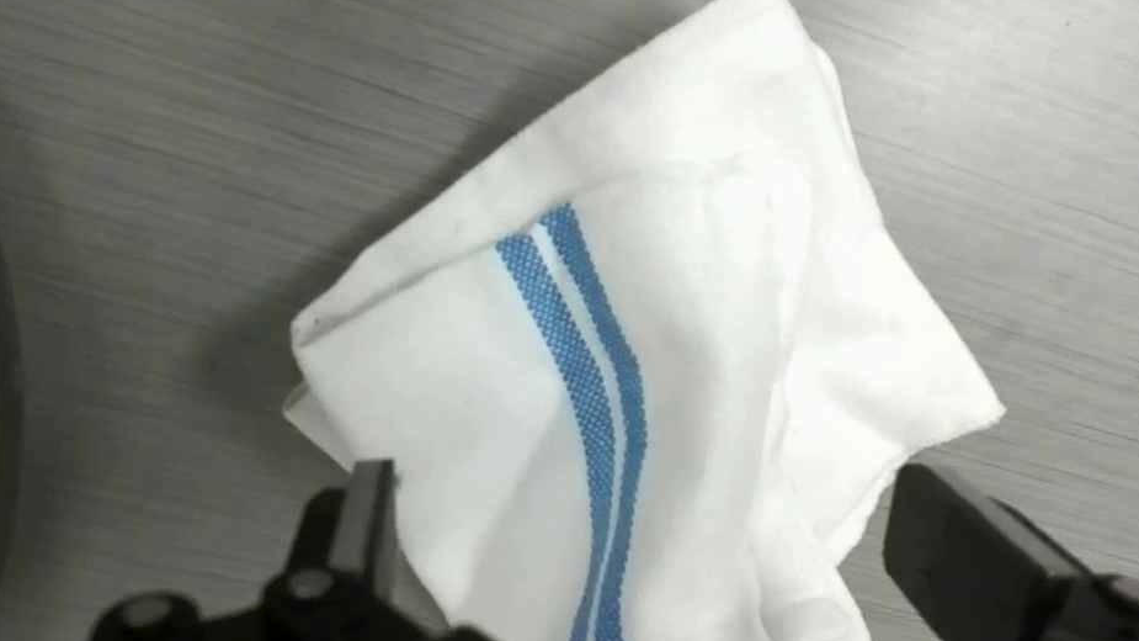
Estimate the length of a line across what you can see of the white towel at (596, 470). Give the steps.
True size ≈ 15.2 cm
Edges: (428, 588), (900, 257)
Apparent size = √((900 - 428)² + (588 - 257)²) = 576 px
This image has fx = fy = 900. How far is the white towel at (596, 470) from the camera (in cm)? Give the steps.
Depth = focal length · true size / apparent size = 900 · 15.2 / 576 = 23.8 cm
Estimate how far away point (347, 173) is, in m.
0.245
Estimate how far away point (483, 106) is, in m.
0.243
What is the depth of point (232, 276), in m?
0.249
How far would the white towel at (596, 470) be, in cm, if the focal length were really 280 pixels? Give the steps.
Depth = focal length · true size / apparent size = 280 · 15.2 / 576 = 7.4 cm
